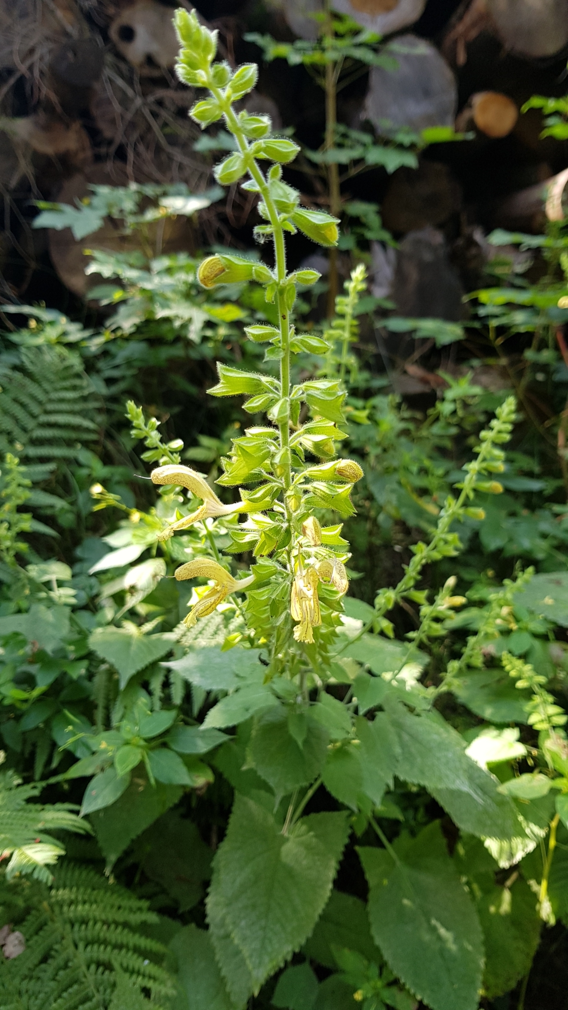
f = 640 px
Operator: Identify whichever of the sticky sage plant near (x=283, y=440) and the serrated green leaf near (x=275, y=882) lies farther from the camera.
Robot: The serrated green leaf
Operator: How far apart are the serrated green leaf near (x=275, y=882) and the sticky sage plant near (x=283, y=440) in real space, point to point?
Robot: 0.274 m
